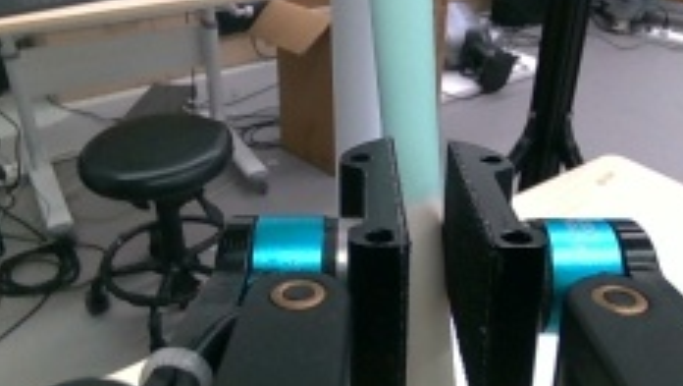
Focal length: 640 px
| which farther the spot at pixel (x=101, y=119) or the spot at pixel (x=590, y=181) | spot at pixel (x=101, y=119) |
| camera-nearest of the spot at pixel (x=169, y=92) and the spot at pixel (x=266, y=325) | spot at pixel (x=266, y=325) |
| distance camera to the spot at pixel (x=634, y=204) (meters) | 0.79 |
